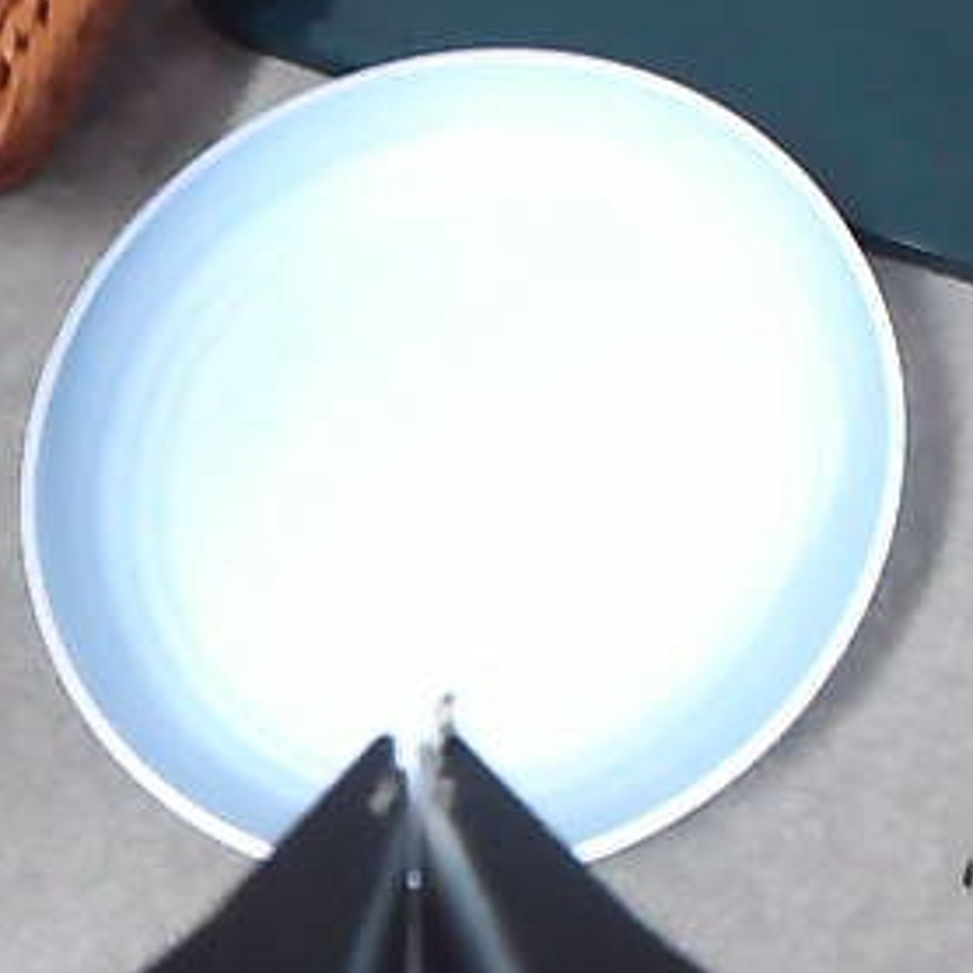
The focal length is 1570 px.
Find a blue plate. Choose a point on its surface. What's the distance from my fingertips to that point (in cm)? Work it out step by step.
Where the fingertips would meet: at (429, 849), depth ≈ 12.3 cm
Blue plate: at (460, 425), depth ≈ 37.7 cm
Forward = object depth - fingertip depth = 37.7 - 12.3 = 25.4 cm
Right of the fingertips ≈ 0.9 cm
Down from the fingertips ≈ -4.1 cm
Distance = sqrt(forward^2 + right^2 + down^2) = sqrt(25.4^2 + 0.9^2 + (-4.1)^2) = 25.7 cm
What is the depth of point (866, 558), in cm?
32.1
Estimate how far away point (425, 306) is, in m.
0.390
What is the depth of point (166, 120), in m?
0.430
